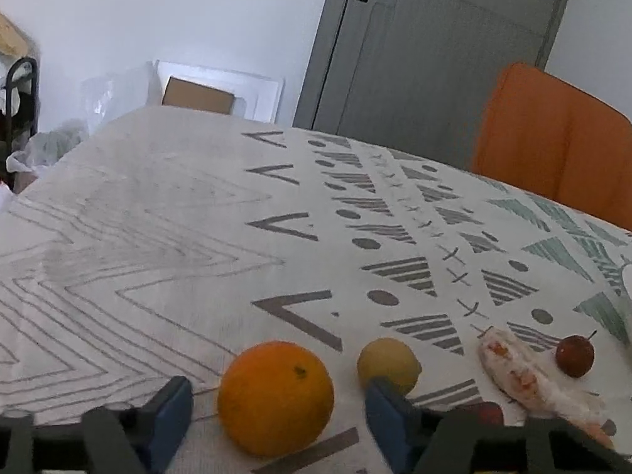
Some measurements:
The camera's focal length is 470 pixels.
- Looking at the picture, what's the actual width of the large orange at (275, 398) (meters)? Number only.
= 0.04
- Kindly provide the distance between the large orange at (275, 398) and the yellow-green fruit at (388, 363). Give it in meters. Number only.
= 0.07
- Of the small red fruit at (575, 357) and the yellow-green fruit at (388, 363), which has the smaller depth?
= yellow-green fruit
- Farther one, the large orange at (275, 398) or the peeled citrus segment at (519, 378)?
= peeled citrus segment
